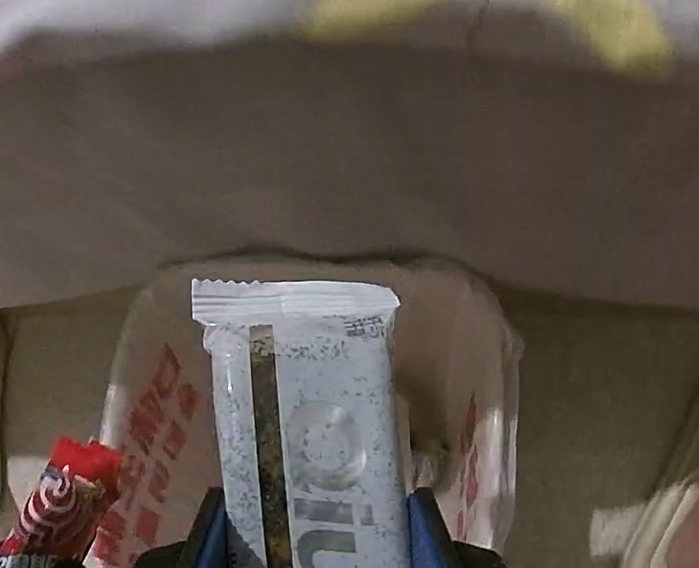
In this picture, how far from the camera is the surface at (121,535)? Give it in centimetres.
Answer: around 28.6 cm
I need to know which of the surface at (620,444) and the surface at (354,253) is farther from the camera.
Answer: the surface at (620,444)
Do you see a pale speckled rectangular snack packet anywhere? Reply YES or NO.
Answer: YES
